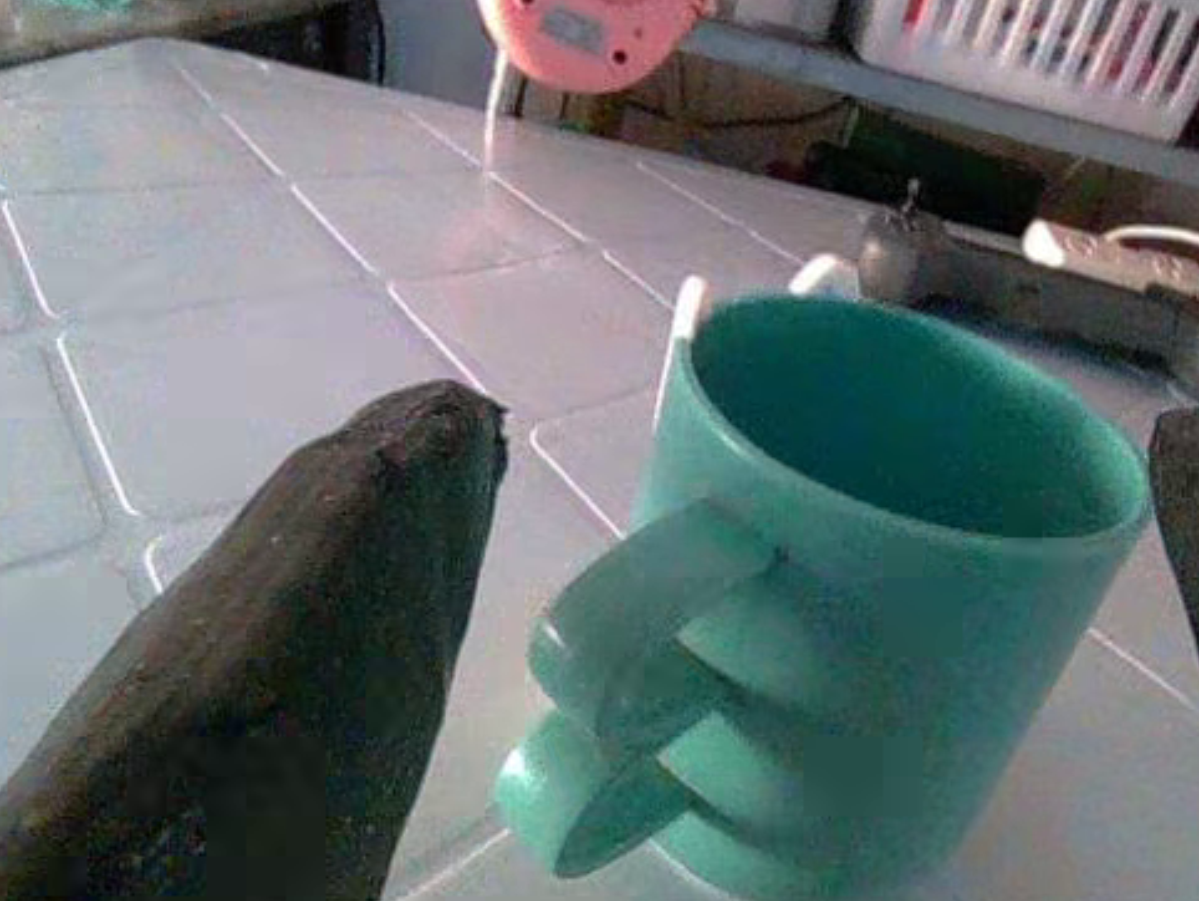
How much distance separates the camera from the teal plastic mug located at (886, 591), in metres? 0.14
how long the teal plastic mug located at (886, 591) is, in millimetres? 118
